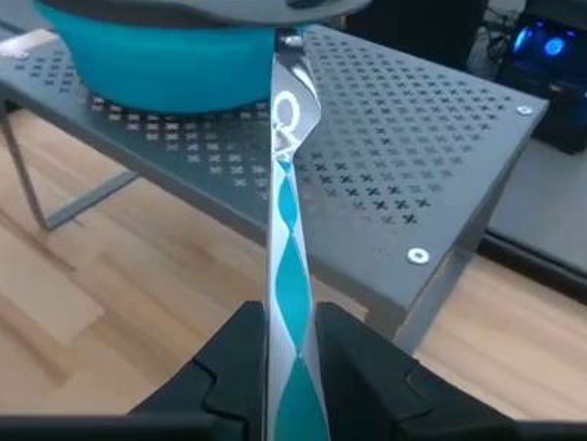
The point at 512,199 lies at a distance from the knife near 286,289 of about 207.7 cm.
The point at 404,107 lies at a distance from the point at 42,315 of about 30.2 cm.
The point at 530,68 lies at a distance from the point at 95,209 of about 227.7 cm.
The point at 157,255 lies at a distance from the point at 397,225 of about 24.4 cm.
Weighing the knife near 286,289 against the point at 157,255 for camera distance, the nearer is the knife near 286,289.
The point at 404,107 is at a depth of 31.7 cm.
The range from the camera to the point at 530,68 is 223.9 cm.
